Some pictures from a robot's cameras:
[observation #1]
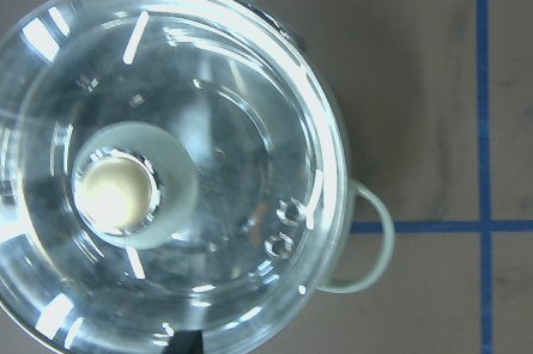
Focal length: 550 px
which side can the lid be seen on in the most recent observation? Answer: left
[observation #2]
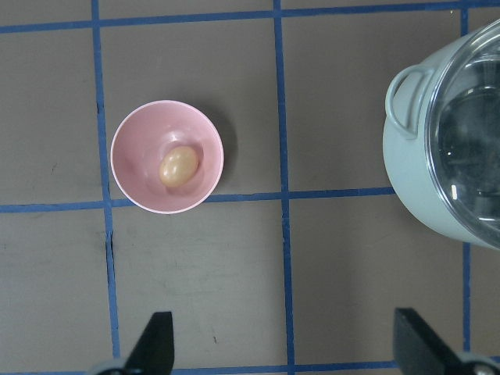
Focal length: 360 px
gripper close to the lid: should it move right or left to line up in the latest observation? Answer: right
